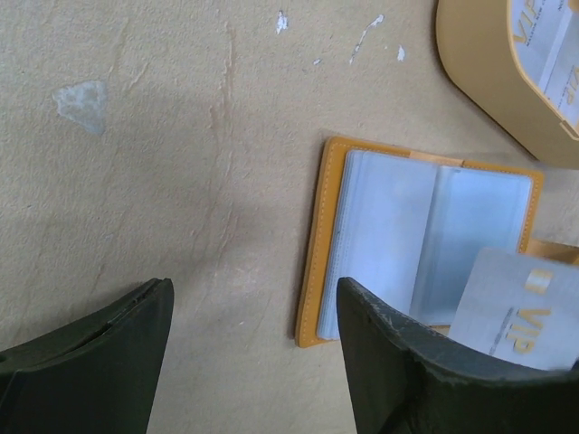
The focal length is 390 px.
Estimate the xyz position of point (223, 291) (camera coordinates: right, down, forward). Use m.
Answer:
(-0.029, 0.033, 0.169)

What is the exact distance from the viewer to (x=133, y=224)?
5.61 inches

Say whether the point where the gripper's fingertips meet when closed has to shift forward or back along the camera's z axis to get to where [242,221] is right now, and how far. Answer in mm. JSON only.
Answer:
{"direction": "forward", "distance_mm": 20}

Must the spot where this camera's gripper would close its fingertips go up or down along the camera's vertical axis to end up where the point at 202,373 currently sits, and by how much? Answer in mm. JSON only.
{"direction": "down", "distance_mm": 44}

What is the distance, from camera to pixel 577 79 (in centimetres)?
27.6

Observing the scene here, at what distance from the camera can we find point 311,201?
18.6cm

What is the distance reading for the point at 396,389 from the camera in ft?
0.258

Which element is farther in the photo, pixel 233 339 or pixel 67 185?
pixel 233 339

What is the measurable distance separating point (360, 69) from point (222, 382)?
0.527 ft

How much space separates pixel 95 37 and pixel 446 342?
5.38 inches

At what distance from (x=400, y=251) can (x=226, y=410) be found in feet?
0.387

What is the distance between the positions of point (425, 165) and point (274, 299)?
0.105 meters

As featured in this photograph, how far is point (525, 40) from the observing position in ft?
0.695

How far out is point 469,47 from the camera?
0.189 m

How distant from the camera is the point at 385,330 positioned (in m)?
0.092

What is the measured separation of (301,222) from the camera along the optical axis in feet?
0.605

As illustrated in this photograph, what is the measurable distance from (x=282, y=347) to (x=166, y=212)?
0.300ft

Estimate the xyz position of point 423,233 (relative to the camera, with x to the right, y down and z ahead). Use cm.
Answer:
(7.4, 0.9, 21.7)

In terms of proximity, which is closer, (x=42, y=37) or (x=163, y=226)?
(x=42, y=37)

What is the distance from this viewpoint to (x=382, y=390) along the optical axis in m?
0.089

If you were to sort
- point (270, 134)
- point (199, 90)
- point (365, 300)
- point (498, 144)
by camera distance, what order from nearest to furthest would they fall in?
point (365, 300) < point (199, 90) < point (270, 134) < point (498, 144)

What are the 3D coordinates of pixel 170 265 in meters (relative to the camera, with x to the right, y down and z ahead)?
(-0.048, 0.019, 0.153)

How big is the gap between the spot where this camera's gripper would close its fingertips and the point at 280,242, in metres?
0.037

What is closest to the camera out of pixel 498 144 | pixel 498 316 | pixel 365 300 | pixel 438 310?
pixel 365 300

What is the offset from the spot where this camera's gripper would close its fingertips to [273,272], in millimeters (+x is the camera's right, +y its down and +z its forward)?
(6, 0, 34)

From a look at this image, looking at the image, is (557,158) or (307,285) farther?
(557,158)

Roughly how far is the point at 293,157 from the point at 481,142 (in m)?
0.142
